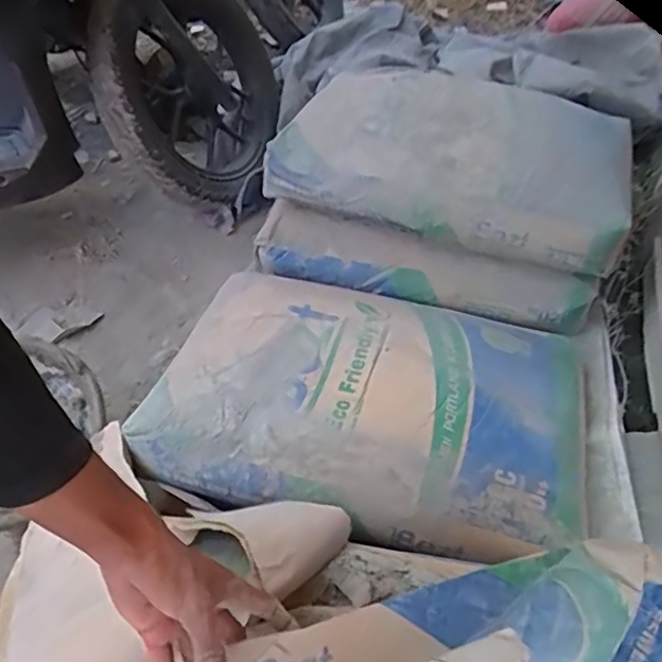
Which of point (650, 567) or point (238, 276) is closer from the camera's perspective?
point (650, 567)

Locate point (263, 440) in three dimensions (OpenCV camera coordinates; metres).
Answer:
(-0.083, 0.135, 0.738)

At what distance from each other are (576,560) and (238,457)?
44.7cm

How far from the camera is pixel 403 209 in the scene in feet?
3.173

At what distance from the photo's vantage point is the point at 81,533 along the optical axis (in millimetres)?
435

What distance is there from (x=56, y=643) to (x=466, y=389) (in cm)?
54.8

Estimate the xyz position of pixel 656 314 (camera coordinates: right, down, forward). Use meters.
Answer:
(0.508, -0.026, 0.934)

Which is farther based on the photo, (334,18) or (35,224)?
(334,18)

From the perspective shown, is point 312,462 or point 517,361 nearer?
point 312,462

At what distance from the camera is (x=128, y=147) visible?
3.668ft

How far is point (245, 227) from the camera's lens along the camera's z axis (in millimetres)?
1309

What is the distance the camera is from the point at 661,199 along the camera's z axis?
1.071 m

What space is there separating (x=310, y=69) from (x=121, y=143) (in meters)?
0.650

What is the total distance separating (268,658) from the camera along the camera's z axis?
429mm

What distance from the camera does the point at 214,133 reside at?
1.371m

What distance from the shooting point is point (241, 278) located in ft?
3.364

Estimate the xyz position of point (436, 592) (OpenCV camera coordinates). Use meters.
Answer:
(0.072, 0.178, 0.407)

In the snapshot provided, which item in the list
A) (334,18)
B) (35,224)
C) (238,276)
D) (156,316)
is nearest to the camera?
(238,276)

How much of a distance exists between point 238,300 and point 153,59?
27.64 inches

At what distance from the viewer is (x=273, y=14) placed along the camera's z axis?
63.65 inches

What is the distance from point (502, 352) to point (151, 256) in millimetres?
775

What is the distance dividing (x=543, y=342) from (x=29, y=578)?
753 mm

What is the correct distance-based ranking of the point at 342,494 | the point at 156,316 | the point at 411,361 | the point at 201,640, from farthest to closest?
the point at 156,316
the point at 411,361
the point at 342,494
the point at 201,640
